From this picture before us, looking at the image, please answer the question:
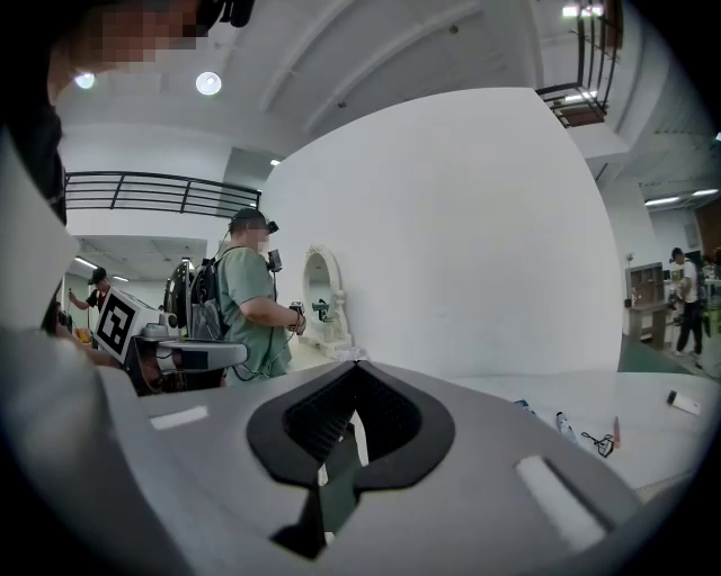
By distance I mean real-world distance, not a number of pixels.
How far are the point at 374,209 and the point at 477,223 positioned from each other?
593 mm

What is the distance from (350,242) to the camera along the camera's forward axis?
1144 mm

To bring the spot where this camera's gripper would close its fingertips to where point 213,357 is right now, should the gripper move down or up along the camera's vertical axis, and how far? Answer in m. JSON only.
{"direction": "down", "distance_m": 0.027}

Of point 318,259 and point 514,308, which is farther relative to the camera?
point 318,259

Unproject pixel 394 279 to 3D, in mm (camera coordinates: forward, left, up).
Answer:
(897, -185, 22)

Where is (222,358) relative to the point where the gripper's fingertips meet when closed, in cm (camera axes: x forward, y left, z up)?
(4.3, 14.6, -3.0)

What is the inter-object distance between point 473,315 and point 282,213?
7.898 feet

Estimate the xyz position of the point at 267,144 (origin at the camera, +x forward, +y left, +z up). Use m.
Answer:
(3.470, 2.487, 3.743)

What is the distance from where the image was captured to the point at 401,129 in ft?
2.708

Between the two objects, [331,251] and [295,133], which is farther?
[295,133]

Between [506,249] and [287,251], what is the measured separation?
1978 mm

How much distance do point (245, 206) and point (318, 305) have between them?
10.896ft

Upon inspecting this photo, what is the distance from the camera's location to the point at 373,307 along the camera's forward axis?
1000mm

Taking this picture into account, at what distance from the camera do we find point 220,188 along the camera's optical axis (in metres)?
2.778

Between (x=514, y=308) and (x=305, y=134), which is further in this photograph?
(x=305, y=134)

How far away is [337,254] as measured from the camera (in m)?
1.247

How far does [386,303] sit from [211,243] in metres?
3.462

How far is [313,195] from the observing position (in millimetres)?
1524

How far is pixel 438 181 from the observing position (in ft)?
2.319

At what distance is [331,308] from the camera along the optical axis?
1164mm

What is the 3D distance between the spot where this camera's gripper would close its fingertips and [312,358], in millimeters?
1057

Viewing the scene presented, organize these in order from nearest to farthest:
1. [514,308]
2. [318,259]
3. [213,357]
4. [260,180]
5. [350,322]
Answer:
[213,357], [514,308], [350,322], [318,259], [260,180]

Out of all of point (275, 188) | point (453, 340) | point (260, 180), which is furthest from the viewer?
point (260, 180)

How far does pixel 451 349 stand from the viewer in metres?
0.679

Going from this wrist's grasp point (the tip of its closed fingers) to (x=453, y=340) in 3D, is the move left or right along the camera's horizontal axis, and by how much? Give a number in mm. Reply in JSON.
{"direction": "right", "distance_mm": 417}

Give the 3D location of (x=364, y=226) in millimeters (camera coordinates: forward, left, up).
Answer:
(1056, -27, 365)

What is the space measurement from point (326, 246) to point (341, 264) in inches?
10.26
